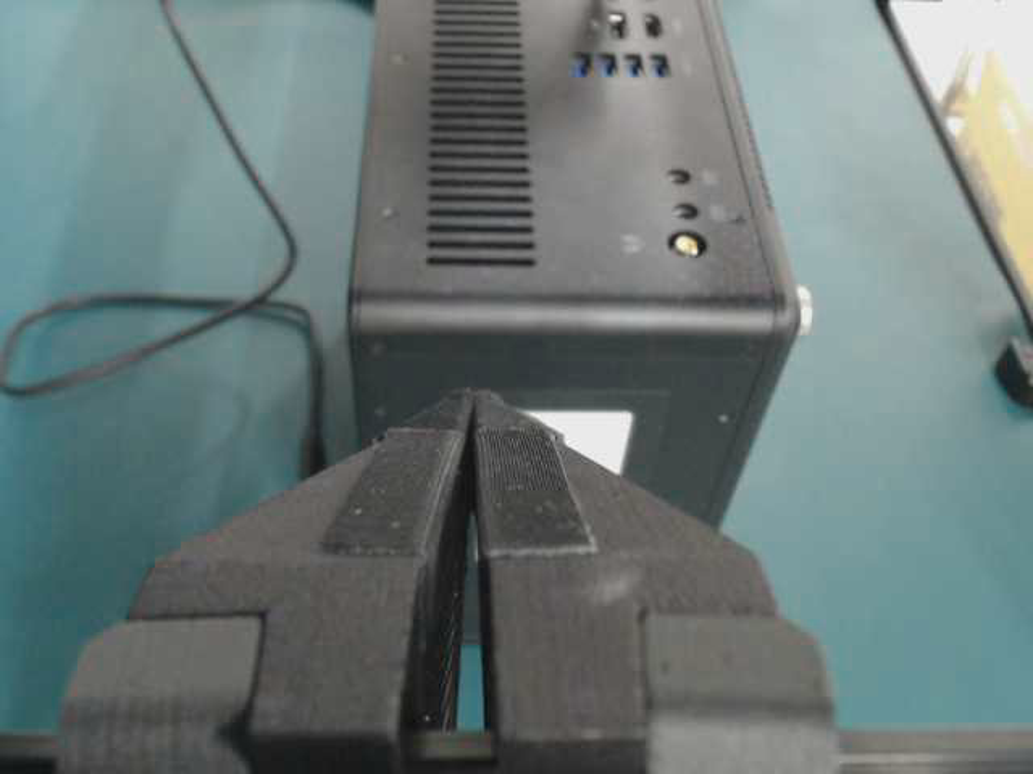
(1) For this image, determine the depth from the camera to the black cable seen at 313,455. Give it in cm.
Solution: 45.8
